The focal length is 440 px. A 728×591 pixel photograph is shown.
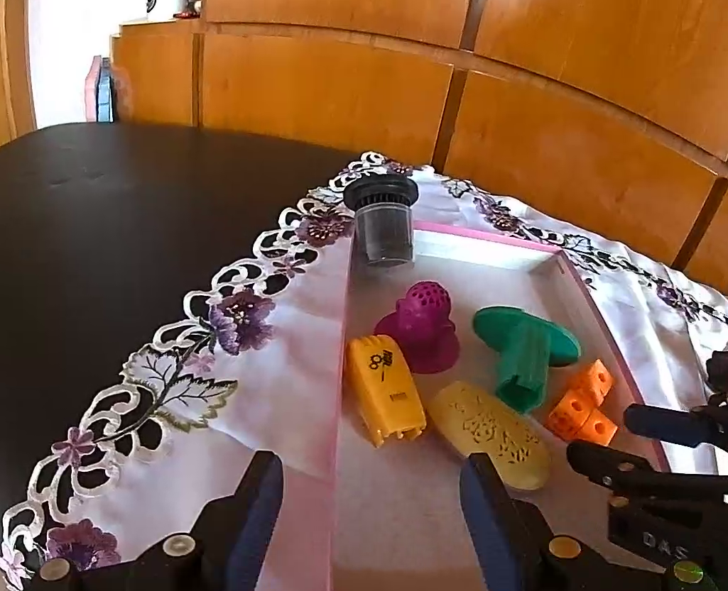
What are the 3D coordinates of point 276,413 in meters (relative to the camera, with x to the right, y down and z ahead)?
(-0.048, 0.064, 0.230)

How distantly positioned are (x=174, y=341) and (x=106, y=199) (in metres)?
0.258

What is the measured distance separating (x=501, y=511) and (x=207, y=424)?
0.178 meters

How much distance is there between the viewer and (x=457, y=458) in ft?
0.714

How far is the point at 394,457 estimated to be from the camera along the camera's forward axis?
0.214 meters

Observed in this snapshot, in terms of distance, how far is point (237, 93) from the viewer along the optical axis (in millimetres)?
592

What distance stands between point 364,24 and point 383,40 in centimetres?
3.4

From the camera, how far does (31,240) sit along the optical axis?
34.6 centimetres

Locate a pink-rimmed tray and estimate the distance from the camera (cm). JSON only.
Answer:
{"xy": [334, 455], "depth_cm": 18.5}

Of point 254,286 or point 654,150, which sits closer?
point 254,286

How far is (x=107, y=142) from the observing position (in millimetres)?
559

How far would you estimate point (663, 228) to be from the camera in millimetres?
506

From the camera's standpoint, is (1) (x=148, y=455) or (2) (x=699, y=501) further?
(1) (x=148, y=455)

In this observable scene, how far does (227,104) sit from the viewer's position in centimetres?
60.7

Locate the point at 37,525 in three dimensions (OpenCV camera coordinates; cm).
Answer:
(-16.6, 10.8, 15.0)

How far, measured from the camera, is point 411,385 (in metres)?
0.218

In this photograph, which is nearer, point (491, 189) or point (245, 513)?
point (245, 513)

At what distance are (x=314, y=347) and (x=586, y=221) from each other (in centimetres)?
45.5

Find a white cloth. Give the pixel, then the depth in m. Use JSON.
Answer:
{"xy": [260, 391], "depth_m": 0.241}
